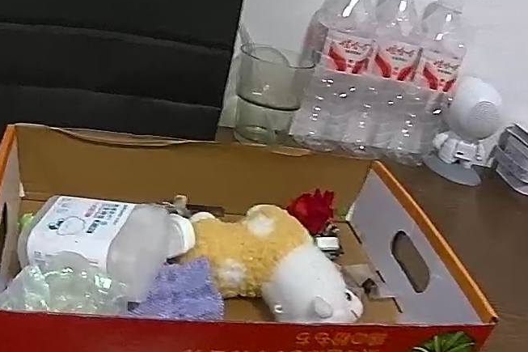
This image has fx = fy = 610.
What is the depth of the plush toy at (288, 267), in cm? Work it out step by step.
True span ≈ 13.1 cm
Opposite edges: (193, 227), (360, 298)
Span in the image = √((360 − 193)² + (298 − 227)²) = 181 px
Distance from the camera = focal length × true span / span in the image = 610 × 13.1 / 181 = 44.1 cm
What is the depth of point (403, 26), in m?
0.650
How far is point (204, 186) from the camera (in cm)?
53.9
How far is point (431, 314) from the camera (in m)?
0.435
